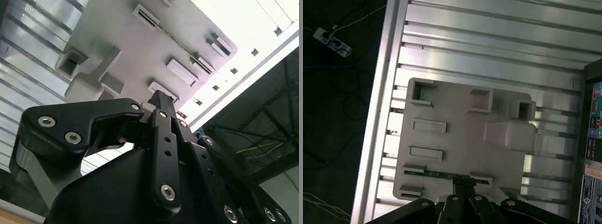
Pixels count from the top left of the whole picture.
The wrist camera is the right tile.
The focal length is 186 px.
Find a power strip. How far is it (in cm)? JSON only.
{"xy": [333, 39], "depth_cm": 111.0}
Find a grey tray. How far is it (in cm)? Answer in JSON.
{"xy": [457, 139], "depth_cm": 31.8}
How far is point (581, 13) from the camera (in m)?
0.34
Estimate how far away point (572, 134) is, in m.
0.33
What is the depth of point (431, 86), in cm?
30.8
